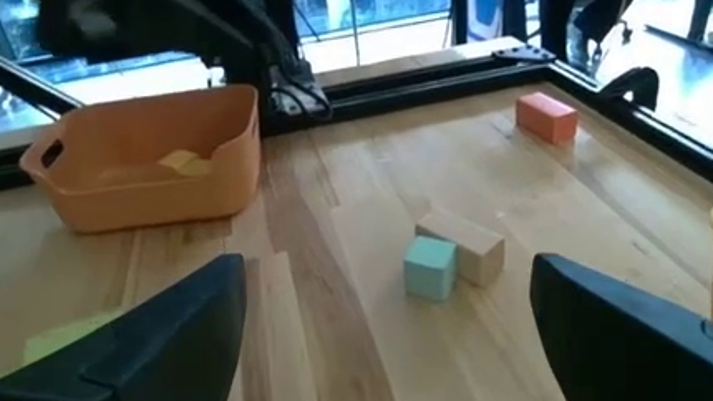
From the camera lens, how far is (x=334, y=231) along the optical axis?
18.09 inches

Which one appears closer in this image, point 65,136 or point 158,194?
point 158,194

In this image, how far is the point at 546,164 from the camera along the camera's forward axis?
515mm

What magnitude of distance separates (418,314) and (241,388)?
0.126 m

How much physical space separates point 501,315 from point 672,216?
18.0 cm

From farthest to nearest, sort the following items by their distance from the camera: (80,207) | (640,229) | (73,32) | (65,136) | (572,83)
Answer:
(572,83) → (65,136) → (80,207) → (640,229) → (73,32)

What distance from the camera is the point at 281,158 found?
0.579m

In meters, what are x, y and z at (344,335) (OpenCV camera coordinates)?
(-0.008, 0.090, 0.362)

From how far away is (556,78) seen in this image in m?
0.660

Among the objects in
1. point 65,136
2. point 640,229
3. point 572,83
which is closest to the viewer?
point 640,229

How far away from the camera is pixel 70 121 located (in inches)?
21.11

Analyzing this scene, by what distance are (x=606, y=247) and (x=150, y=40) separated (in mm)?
349

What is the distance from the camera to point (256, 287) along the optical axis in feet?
1.346

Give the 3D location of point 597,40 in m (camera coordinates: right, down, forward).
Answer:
(1.249, -0.831, 2.783)

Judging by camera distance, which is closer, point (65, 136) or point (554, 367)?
point (554, 367)

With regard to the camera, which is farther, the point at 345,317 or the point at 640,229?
the point at 640,229

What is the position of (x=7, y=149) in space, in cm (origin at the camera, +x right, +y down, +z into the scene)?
(-41.4, -6.0, 62.3)

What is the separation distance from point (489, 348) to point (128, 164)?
417mm

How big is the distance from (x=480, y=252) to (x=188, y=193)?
0.836 ft

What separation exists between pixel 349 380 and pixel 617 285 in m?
0.264

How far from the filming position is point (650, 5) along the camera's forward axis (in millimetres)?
3433

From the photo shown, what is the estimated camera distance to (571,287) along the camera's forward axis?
91 mm

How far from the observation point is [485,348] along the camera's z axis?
0.342 meters
